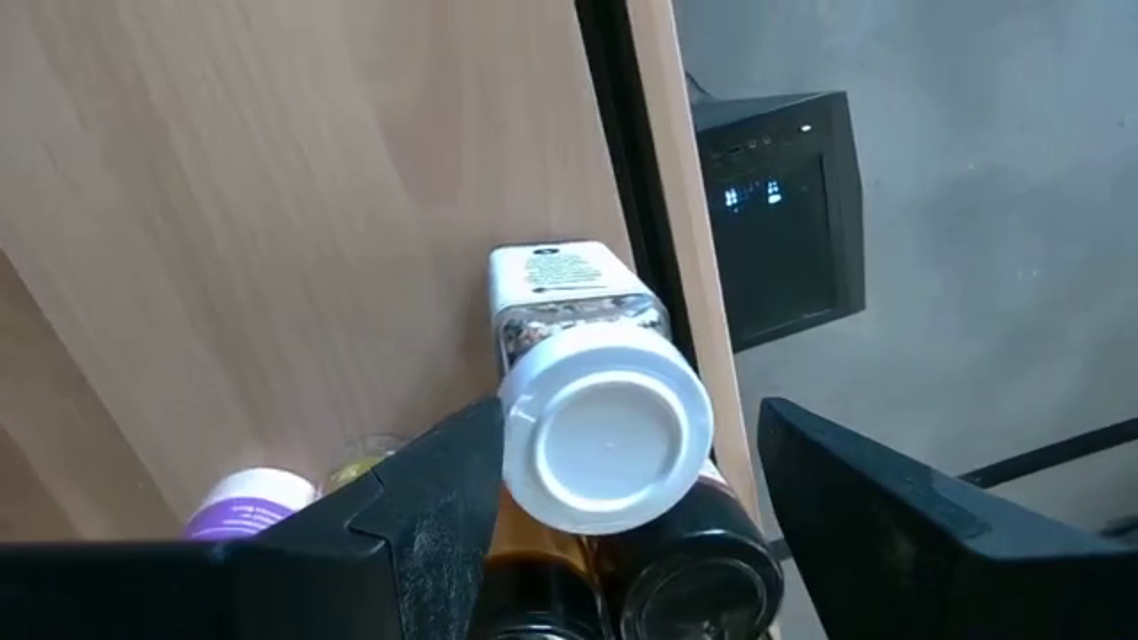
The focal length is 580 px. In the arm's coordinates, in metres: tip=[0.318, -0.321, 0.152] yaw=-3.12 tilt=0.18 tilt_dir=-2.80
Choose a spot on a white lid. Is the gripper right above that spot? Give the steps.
White lid: at (610, 425)
Going straight down, the gripper lands at: (632, 414)
Offset right in the image ≈ -0.004 m
Offset up in the image ≈ -0.002 m
Image right, in the arm's axes = (cos(yaw), sin(yaw)) = (cos(-3.12), sin(-3.12)) = (-1.000, -0.022)
Image up, in the arm's axes = (-sin(yaw), cos(yaw)) = (0.022, -1.000)
Move = offset right · image right + offset up · image up = -0.004 · (-1.000, -0.022) + (-0.002) · (0.022, -1.000) = (0.004, 0.002) m
New position = tip + move = (0.318, -0.321) + (0.004, 0.002) = (0.322, -0.319) m
Length of the move = √(0.004² + 0.002²) = 0.004 m
Lined up (within 0.02 m)? 0.004 < 0.02, so yes
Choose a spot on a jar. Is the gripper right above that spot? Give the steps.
Jar: at (689, 571)
Going straight down, the gripper lands at: (632, 414)
Offset right in the image ≈ 0.016 m
Offset up in the image ≈ -0.043 m
Image right, in the arm's axes = (cos(yaw), sin(yaw)) = (cos(-3.12), sin(-3.12)) = (-1.000, -0.022)
Image up, in the arm's axes = (-sin(yaw), cos(yaw)) = (0.022, -1.000)
Move = offset right · image right + offset up · image up = 0.016 · (-1.000, -0.022) + (-0.043) · (0.022, -1.000) = (-0.017, 0.043) m
New position = tip + move = (0.318, -0.321) + (-0.017, 0.043) = (0.301, -0.278) m
Length of the move = √((-0.017)² + 0.043²) = 0.046 m
Lined up (within 0.02 m)? 0.046 ≥ 0.02, so no
